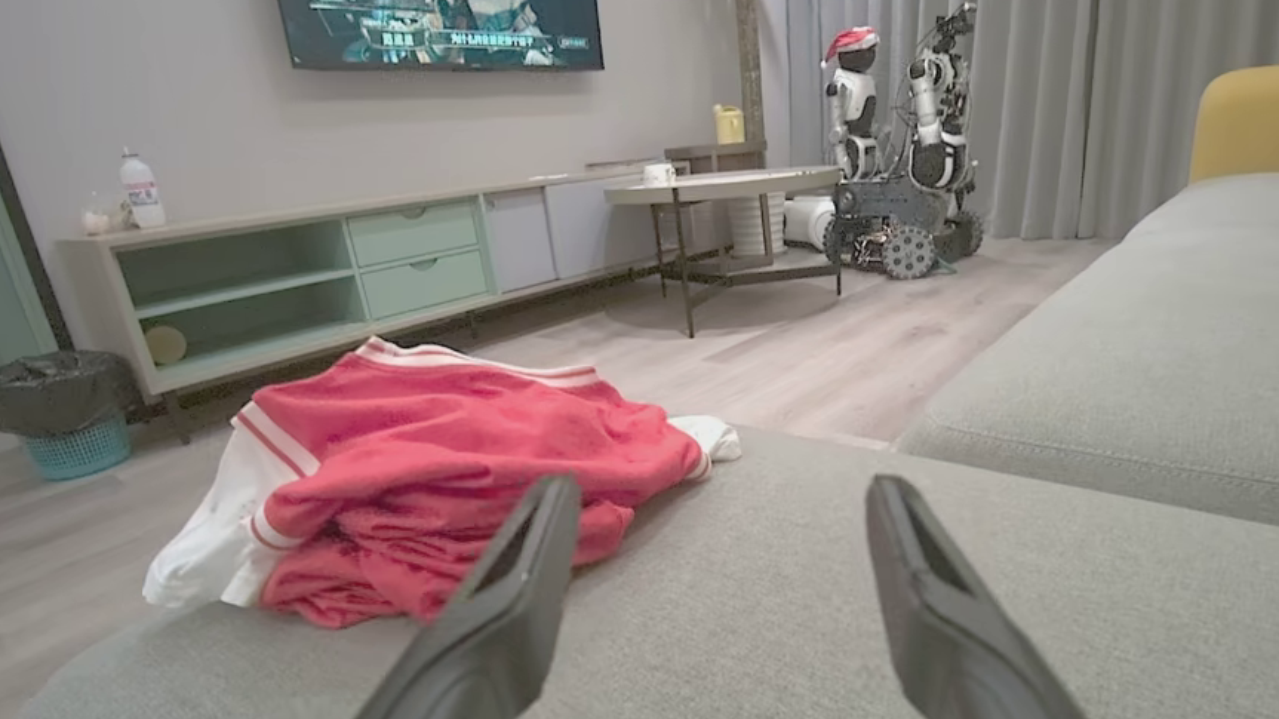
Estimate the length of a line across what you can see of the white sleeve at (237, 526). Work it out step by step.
Actual size ~ 8.8 cm
Opposite edges: (192, 602), (279, 459)
Apparent size = sqrt((279 - 192)**2 + (602 - 459)**2) = 167 px
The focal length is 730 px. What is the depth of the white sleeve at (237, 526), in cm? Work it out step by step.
Depth = focal length * actual size / apparent size = 730 * 8.8 / 167 = 38.5 cm
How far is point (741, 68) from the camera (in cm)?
331.4
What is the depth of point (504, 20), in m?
2.49
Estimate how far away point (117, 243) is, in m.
1.60
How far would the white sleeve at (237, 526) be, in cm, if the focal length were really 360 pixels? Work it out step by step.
Depth = focal length * actual size / apparent size = 360 * 8.8 / 167 = 19.0 cm
